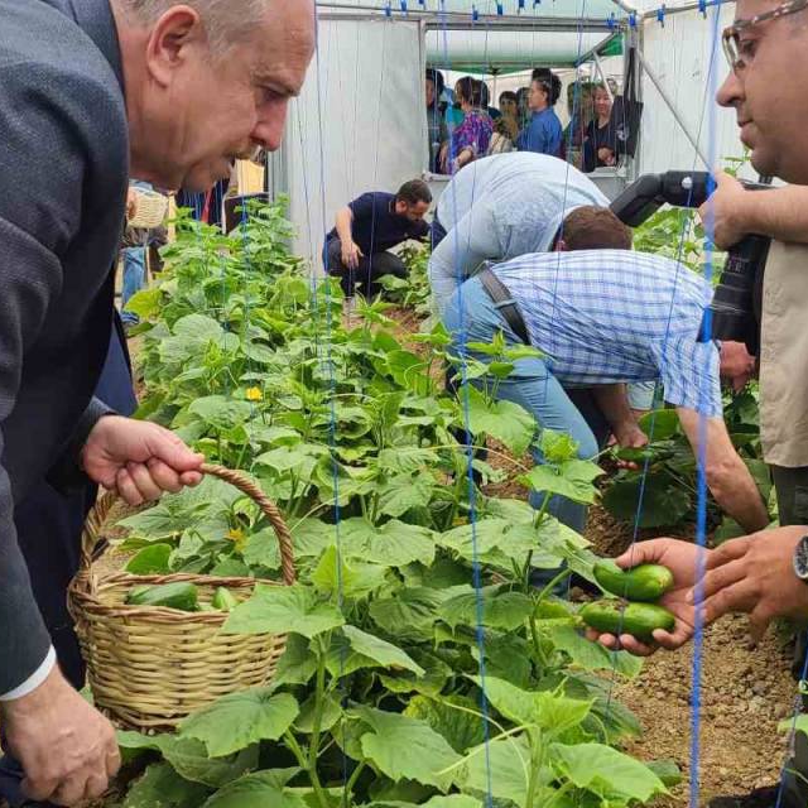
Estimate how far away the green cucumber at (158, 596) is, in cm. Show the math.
Edges: (129, 591), (199, 600)
Physical size ≈ 11.5 cm
Size in the image = sqrt((199 - 129)^2 + (600 - 591)^2) = 71 px
Focal length ≈ 1160 px
Distance = focal length * physical size / size in the image = 1160 * 11.5 / 71 = 187.9 cm
